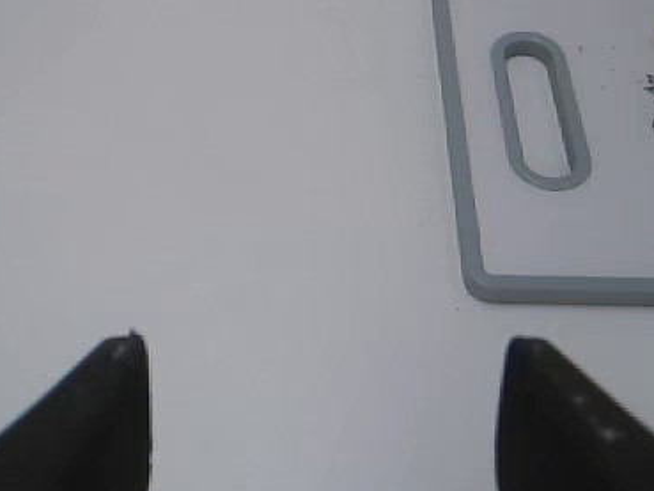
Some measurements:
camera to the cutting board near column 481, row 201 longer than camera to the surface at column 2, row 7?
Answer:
Nope.
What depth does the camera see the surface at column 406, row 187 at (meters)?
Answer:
About 0.425 meters.
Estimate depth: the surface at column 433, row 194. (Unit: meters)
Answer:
About 0.422 meters.
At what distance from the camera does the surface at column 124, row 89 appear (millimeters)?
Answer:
About 462 millimeters.
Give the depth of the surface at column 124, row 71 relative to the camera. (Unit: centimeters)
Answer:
About 47.0 centimeters.
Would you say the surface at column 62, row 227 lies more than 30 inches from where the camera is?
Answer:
Nope.
